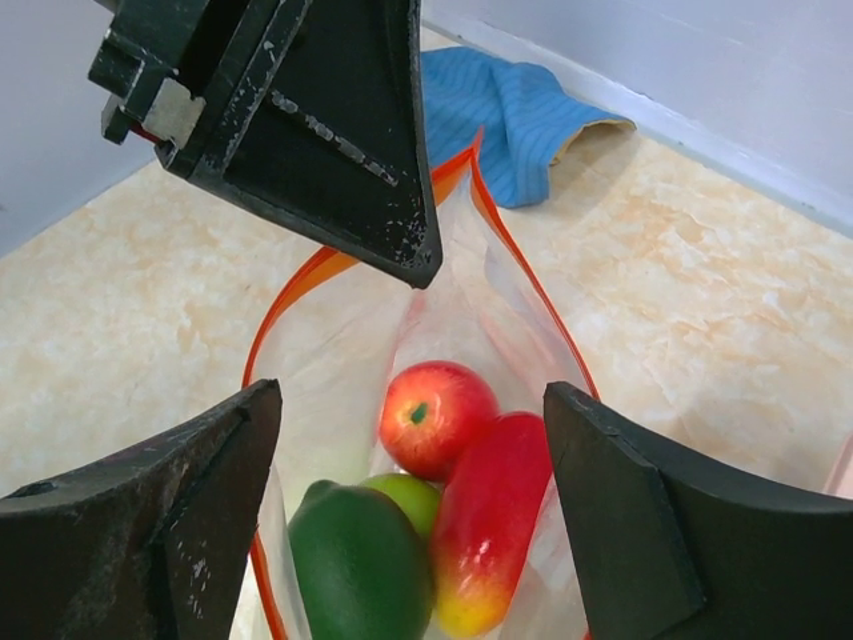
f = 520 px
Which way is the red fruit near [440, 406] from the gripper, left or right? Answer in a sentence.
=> The red fruit near [440, 406] is positioned to the gripper's right.
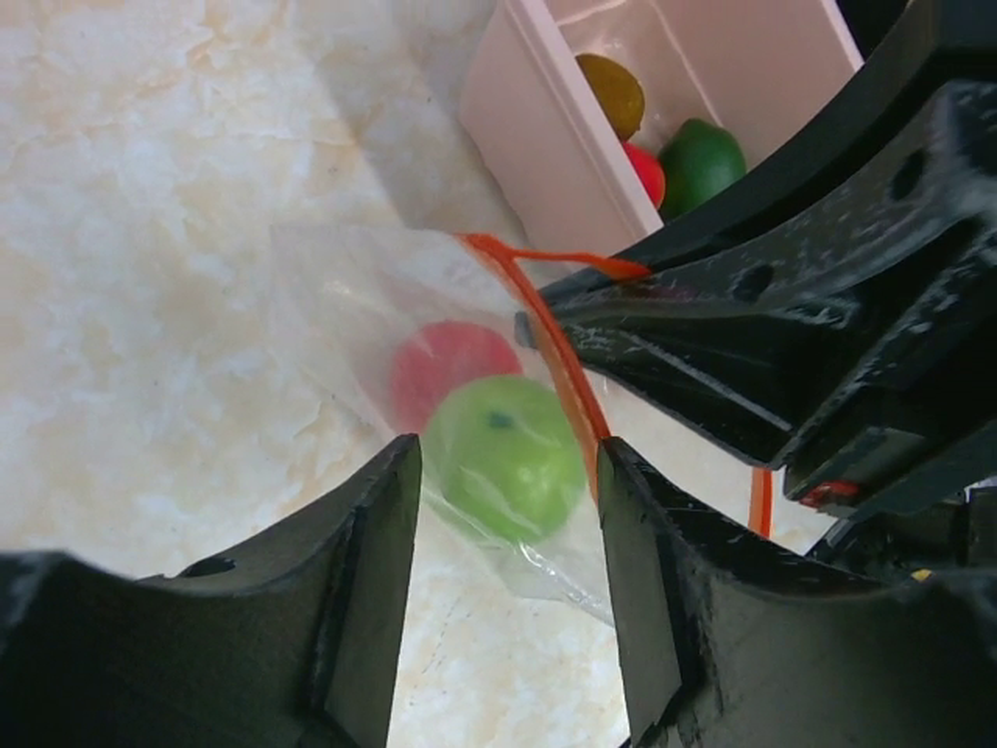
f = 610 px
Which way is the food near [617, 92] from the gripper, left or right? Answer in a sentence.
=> The food near [617, 92] is positioned to the gripper's right.
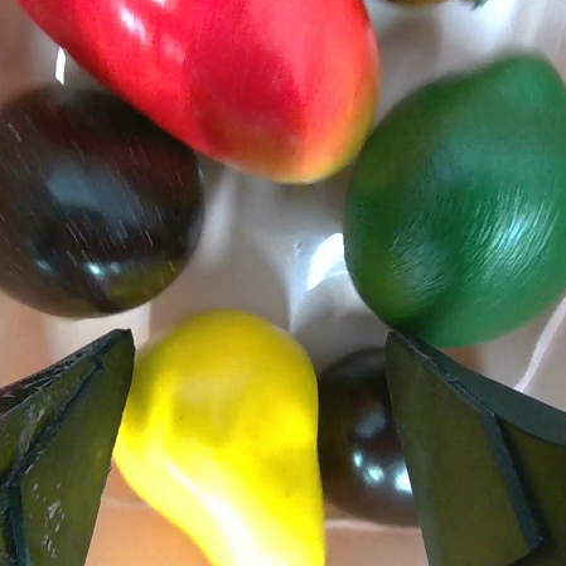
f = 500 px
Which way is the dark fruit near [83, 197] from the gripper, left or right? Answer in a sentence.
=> The dark fruit near [83, 197] is positioned to the gripper's left.
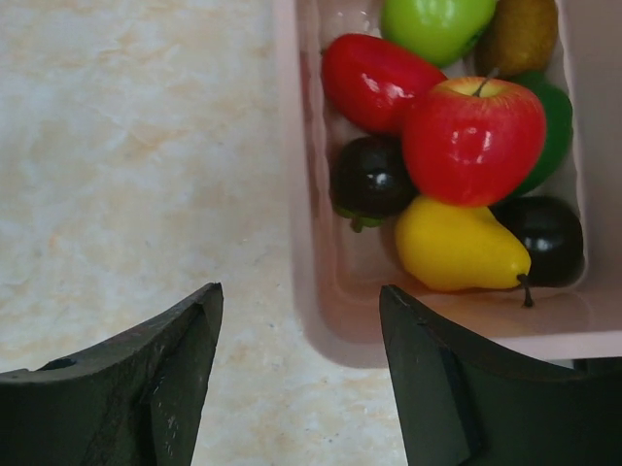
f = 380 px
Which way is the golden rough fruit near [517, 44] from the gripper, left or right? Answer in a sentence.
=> The golden rough fruit near [517, 44] is positioned to the gripper's right.
